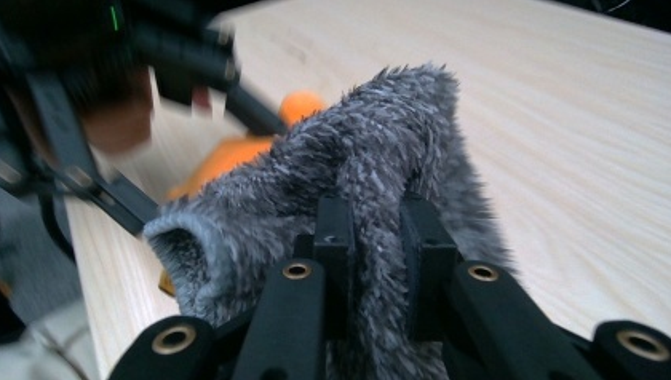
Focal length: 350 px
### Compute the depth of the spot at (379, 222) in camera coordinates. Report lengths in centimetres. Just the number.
8.8

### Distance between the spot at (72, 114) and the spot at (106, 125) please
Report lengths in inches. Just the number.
1.5

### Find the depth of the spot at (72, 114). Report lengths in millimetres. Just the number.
139

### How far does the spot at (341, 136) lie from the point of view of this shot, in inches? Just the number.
3.8

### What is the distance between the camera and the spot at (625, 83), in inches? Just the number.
12.9

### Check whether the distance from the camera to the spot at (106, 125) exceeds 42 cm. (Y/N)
N

